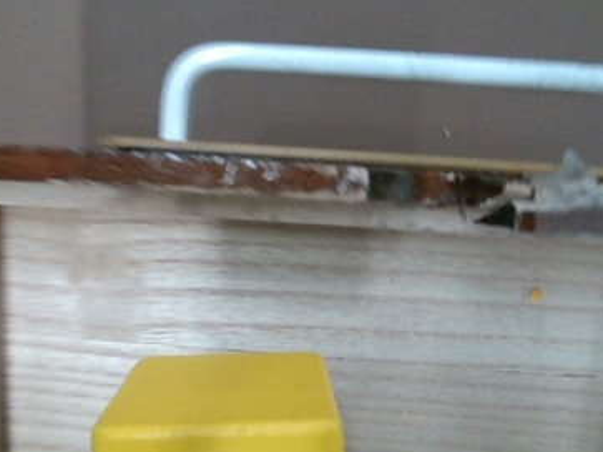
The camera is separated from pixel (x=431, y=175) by 7.2 inches.
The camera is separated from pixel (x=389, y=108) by 13.3 inches.
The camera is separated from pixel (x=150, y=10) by 12.9 inches.
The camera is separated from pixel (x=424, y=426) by 9.9 inches.
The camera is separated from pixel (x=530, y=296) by 9.6 inches.
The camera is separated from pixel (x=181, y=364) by 6.2 inches.
